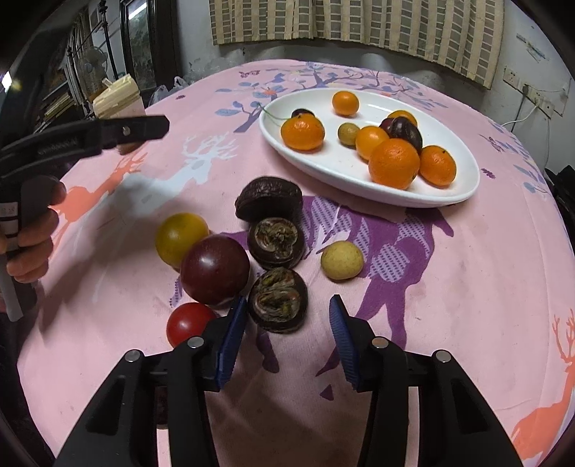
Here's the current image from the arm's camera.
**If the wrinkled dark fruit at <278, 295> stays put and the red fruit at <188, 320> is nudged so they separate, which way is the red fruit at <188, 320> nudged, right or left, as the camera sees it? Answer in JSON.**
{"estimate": "left"}

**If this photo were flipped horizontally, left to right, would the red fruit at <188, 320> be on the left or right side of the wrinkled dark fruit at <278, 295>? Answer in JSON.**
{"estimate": "right"}

